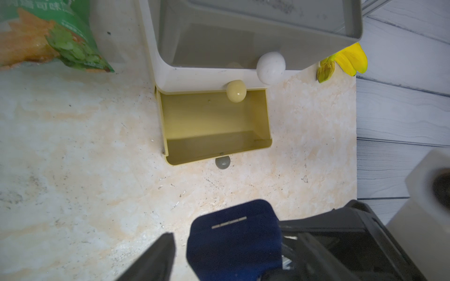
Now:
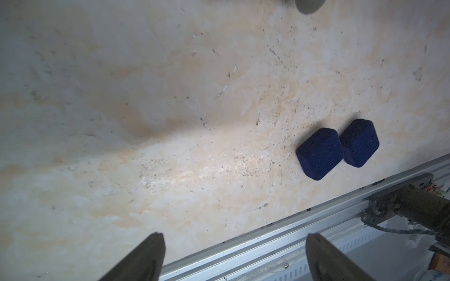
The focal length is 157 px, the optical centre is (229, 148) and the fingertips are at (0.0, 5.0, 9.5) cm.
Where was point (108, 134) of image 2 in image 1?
[96, 240]
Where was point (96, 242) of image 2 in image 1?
out of view
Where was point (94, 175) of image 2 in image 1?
[79, 270]
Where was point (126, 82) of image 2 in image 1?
[115, 208]
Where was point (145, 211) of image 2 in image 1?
out of view
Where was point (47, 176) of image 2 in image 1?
[45, 274]
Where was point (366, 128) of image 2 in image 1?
[275, 215]
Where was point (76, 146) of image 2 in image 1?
[72, 250]
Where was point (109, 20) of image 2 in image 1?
[112, 178]
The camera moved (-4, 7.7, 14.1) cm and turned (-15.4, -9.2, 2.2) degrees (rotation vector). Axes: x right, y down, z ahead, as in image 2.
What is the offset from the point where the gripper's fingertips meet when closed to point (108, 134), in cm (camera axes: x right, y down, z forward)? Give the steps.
Match in image 1: (96, 240)
Lens distortion: small, but non-square pixels can throw off triangulation
Depth by eye ≈ 14.7 cm
Right of the camera = (x - centre x) · depth / focal length = (108 - 229) · 14.7 / 157 = -11.3 cm
Down from the camera = (y - centre y) · depth / focal length = (134 - 148) · 14.7 / 157 = -1.3 cm
From the fingertips = (right, down, depth) - fingertips = (-11.3, -1.3, 14.7) - (0.0, 5.0, 9.5) = (-11.3, -6.3, 5.2) cm
Between the fingers? no
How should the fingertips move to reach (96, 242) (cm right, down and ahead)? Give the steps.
Match in image 1: out of view, so can't triangulate
Depth by eye ≈ 16.8 cm
Right of the camera ≈ -14.3 cm
Down from the camera ≈ 9.4 cm
From the fingertips = (right, down, depth) - fingertips = (-14.3, 9.4, 16.8) - (0.0, 5.0, 9.5) = (-14.3, 4.4, 7.3) cm
Between the fingers? no
